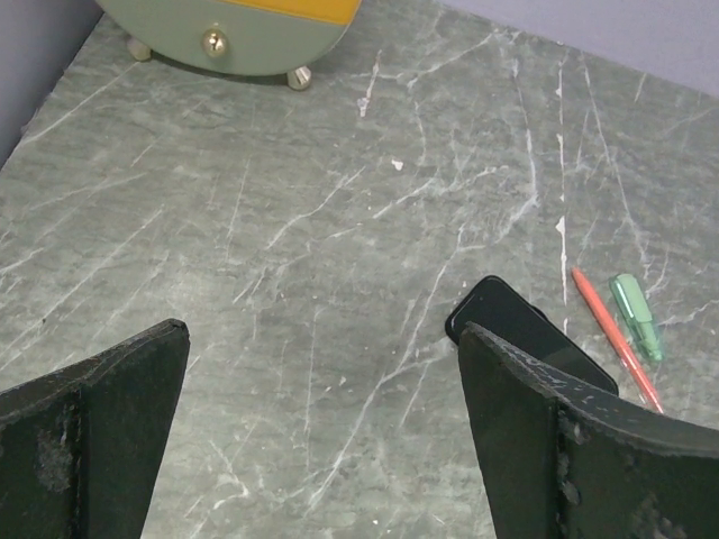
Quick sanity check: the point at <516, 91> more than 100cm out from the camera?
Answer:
No
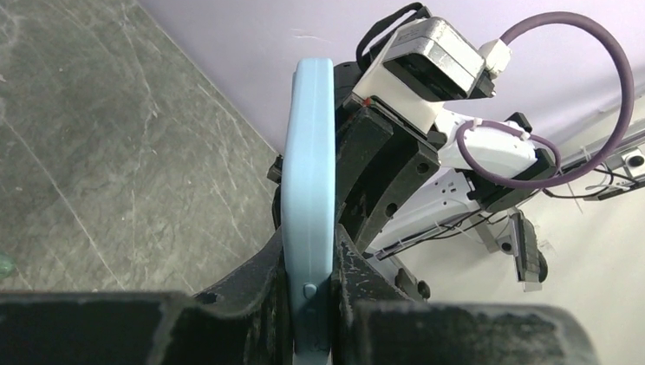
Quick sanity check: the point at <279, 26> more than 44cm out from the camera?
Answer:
Yes
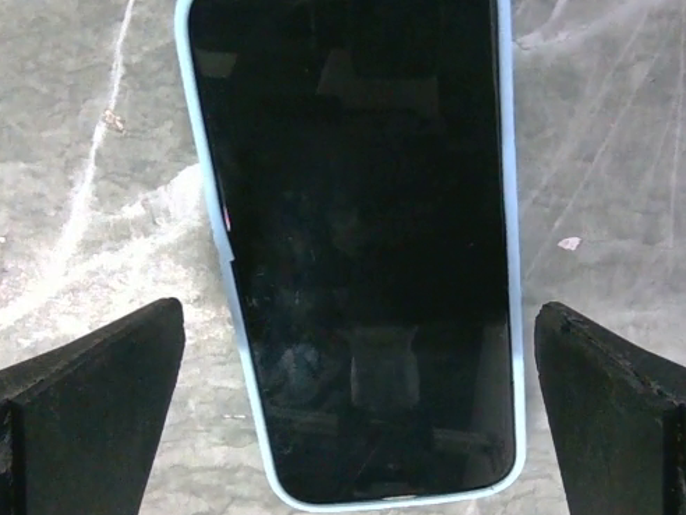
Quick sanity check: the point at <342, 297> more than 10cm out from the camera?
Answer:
Yes
